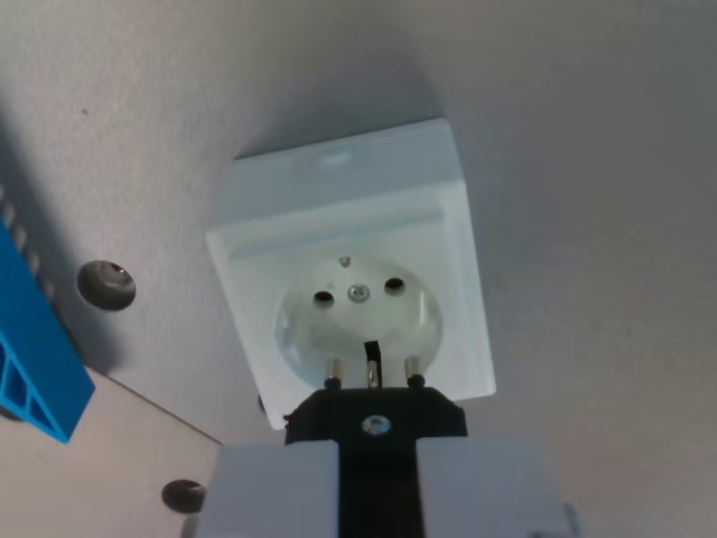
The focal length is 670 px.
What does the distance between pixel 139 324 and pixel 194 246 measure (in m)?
0.034

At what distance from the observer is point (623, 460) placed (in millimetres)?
247

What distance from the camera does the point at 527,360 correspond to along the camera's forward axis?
0.742 feet

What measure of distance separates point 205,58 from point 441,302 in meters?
0.088

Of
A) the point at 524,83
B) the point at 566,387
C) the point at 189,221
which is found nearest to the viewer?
the point at 524,83

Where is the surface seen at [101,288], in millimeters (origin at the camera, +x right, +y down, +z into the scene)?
(-79, 5, 216)

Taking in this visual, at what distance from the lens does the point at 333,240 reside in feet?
0.508

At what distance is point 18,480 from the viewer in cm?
25.4

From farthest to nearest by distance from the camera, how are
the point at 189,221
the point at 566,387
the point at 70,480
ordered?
the point at 70,480, the point at 566,387, the point at 189,221

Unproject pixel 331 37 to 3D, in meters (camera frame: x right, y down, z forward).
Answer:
(-0.007, -0.060, 0.179)

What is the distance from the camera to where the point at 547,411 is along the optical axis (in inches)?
9.31

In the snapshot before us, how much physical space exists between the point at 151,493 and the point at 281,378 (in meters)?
0.114

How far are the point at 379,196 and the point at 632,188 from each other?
0.277 feet

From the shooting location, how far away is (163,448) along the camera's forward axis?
24.6 cm

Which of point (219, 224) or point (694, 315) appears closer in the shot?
point (219, 224)

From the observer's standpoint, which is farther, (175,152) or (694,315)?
(694,315)

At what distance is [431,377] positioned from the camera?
0.170 m

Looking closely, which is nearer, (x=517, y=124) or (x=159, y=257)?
(x=517, y=124)

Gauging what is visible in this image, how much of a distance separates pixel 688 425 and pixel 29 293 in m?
0.214

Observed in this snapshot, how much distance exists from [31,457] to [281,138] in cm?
15.0

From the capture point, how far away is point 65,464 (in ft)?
0.819

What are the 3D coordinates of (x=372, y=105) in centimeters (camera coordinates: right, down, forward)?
(0.4, -4.5, 18.7)

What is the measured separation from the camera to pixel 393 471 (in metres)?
0.109
